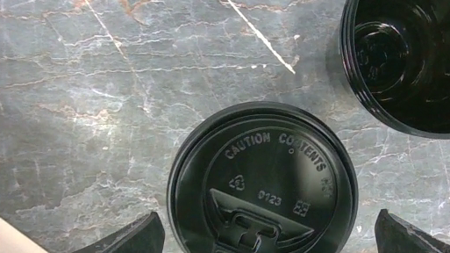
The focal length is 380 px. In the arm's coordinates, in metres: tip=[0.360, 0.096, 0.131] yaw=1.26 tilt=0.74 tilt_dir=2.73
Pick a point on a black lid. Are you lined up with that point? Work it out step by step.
Black lid: pixel (262, 181)
Where the gripper would land if lowered straight down: (265, 208)
Error right in the image ≈ -0.001 m
Error up in the image ≈ 0.012 m
Image right, in the arm's axes = (cos(yaw), sin(yaw)) = (cos(1.26), sin(1.26)) = (0.306, 0.952)
Image up, in the arm's axes = (-sin(yaw), cos(yaw)) = (-0.952, 0.306)
Move = error right × image right + error up × image up = -0.001 × (0.306, 0.952) + 0.012 × (-0.952, 0.306) = (-0.012, 0.003) m
New position = tip + move = (0.360, 0.096) + (-0.012, 0.003) = (0.348, 0.099) m
Length of the move = √((-0.012)² + 0.003²) = 0.012 m
Lined up (within 0.02 m)? 0.012 < 0.02, so yes
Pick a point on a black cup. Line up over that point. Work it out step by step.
Black cup: pixel (443, 39)
Where the gripper would land if lowered straight down: (265, 208)
Error right in the image ≈ 0.110 m
Error up in the image ≈ 0.087 m
Image right, in the arm's axes = (cos(yaw), sin(yaw)) = (cos(1.26), sin(1.26)) = (0.306, 0.952)
Image up, in the arm's axes = (-sin(yaw), cos(yaw)) = (-0.952, 0.306)
Move = error right × image right + error up × image up = 0.110 × (0.306, 0.952) + 0.087 × (-0.952, 0.306) = (-0.049, 0.131) m
New position = tip + move = (0.360, 0.096) + (-0.049, 0.131) = (0.311, 0.227) m
Length of the move = √((-0.049)² + 0.131²) = 0.140 m
Already lined up (within 0.02 m)? 0.140 ≥ 0.02, so no
